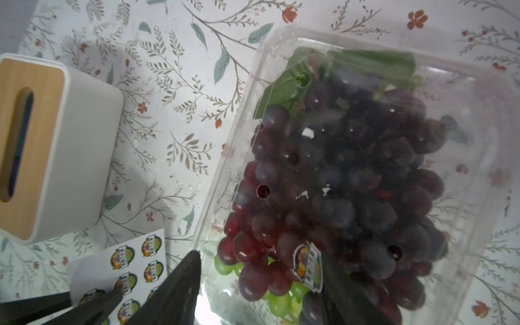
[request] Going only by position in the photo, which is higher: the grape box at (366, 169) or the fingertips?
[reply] the grape box at (366, 169)
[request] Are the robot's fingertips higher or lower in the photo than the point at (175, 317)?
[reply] higher
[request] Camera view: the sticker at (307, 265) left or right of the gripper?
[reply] right
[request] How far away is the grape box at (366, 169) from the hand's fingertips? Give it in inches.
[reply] 3in
